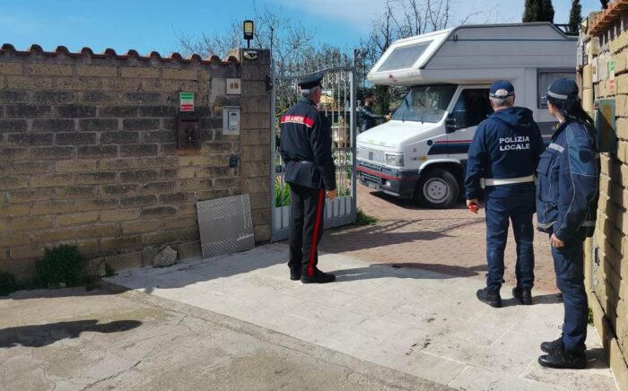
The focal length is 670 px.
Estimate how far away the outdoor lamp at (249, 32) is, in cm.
802.3
